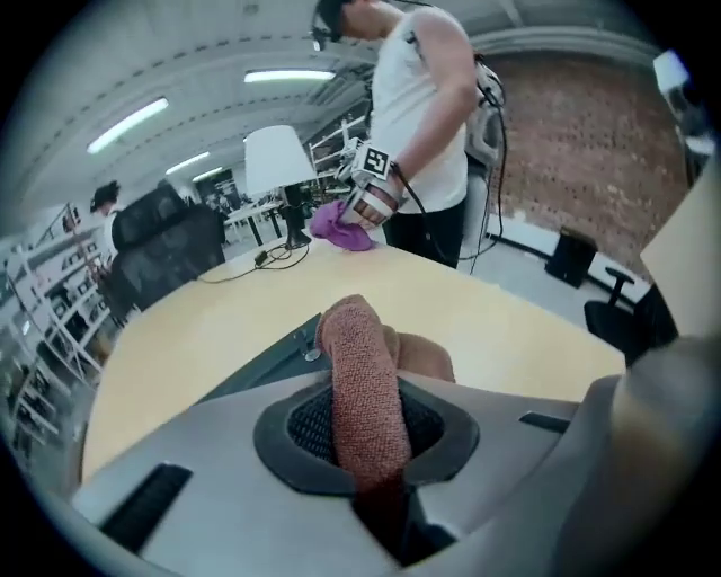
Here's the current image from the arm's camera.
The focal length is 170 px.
Question: In this picture, how far from the camera is the cloth seen at column 364, row 379? Give it in centimeters.
Answer: Roughly 7.7 centimetres.

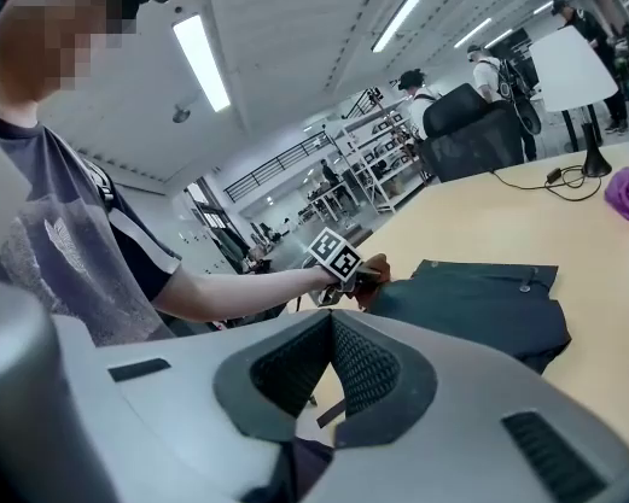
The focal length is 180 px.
Question: In this picture, how far from the camera is the backpack seen at column 482, row 308? Give it in centimeters.
Answer: Roughly 22.9 centimetres.

